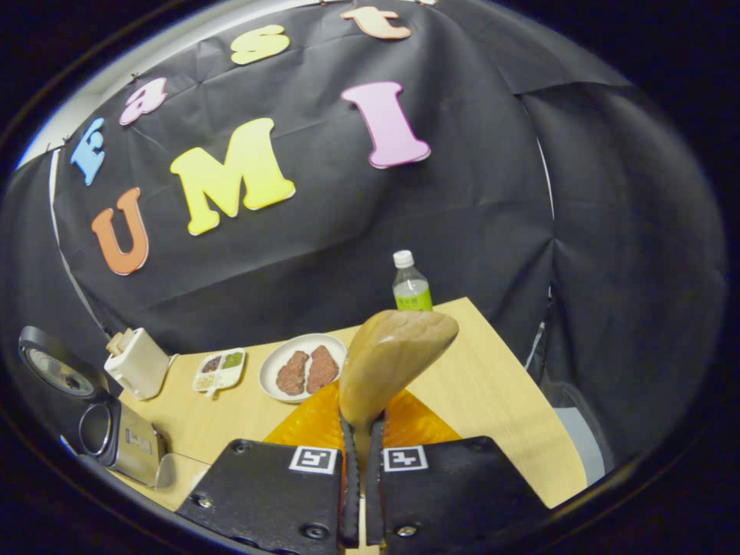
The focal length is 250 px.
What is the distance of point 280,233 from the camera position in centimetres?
62.2

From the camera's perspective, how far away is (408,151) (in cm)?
56.9

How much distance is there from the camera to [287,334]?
0.736m

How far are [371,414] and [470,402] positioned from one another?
12.08 inches

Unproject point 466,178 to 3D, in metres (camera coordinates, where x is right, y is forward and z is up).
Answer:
(0.273, 0.601, 0.313)

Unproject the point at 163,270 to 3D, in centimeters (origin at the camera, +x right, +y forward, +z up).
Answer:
(-66.8, 59.0, 3.2)

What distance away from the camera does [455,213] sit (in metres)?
0.639

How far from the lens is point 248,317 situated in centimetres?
69.5

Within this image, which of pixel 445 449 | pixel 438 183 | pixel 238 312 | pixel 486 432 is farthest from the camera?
pixel 238 312

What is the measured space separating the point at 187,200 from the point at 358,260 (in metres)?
0.557

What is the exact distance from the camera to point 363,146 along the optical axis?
1.829 feet

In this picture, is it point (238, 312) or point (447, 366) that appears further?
point (238, 312)

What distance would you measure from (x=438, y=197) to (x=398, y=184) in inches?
4.67

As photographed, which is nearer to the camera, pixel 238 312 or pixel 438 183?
pixel 438 183

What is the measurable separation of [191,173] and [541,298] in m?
1.258

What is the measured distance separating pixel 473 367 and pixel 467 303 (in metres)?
0.210

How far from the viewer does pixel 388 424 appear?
91 mm

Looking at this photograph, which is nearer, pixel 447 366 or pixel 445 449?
pixel 445 449

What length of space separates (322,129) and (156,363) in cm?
90.8

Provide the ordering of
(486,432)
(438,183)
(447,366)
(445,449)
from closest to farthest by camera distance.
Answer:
(445,449)
(486,432)
(447,366)
(438,183)

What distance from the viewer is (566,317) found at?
678 mm

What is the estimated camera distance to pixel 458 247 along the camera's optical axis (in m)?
0.677

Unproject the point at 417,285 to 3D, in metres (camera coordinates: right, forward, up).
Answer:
(0.077, 0.396, -0.015)
